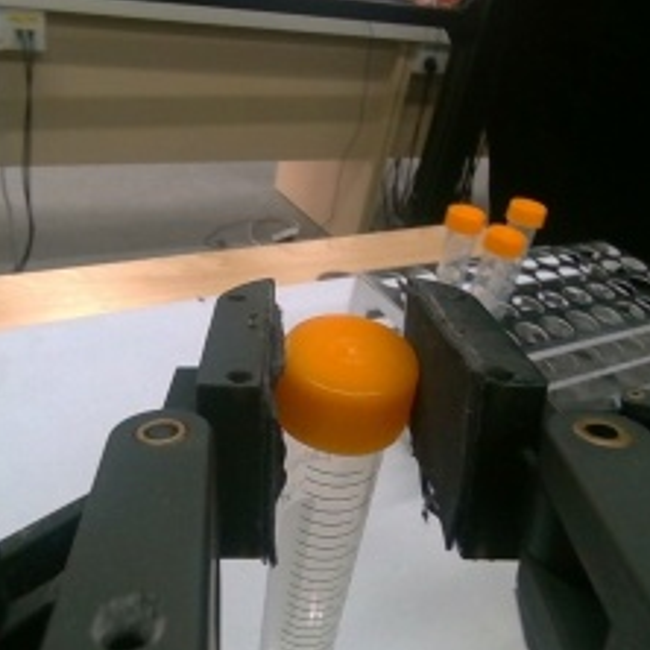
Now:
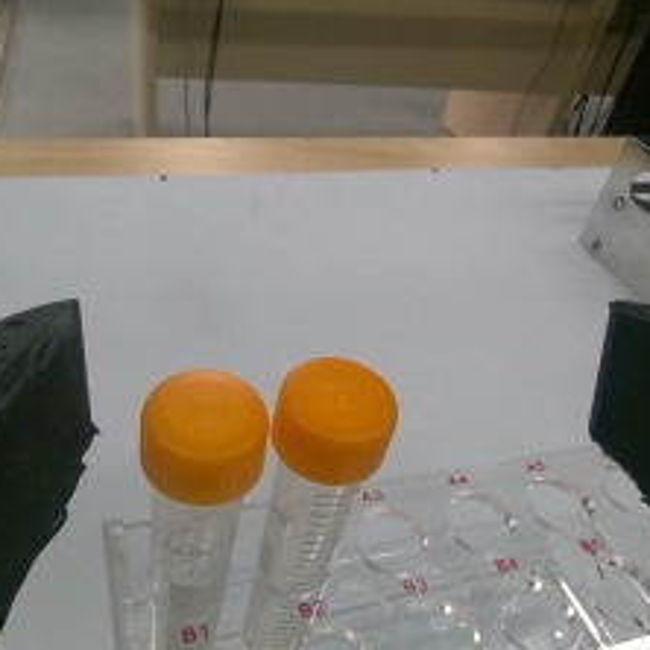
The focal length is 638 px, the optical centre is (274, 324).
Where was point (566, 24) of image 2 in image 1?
[369, 98]
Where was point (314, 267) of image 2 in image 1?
[58, 440]
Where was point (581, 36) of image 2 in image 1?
[383, 107]
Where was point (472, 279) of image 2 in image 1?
hidden
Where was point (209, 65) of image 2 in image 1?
[25, 153]
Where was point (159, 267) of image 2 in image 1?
out of view
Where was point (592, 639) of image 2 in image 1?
out of view
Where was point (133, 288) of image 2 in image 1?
out of view
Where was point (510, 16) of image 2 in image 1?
[318, 92]
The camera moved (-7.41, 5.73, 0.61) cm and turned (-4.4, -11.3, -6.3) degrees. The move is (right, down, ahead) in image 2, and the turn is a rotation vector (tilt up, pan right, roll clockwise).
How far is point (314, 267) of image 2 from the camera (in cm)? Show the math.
Match in image 1: (58, 440)
Lens distortion: small
Corrected for the turn = (58, 440) rotated by (4.4, 11.3, 6.3) degrees = (184, 370)
Shift in x = 184 − 314 = -130 px
Pixels from centre = 184 − 274 = -90 px
Depth = (focal length × move right − pixels from centre × move ahead) / shift = (638 × (-7.41) − (-90) × 0.61) / (-130) = (-4727.58 − (-54.9)) / (-130) = -4672.68 / (-130) = 35.9 cm
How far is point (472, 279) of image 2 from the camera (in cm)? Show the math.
Match in image 1: hidden, so can't triangulate
Depth ≈ 36.7 cm
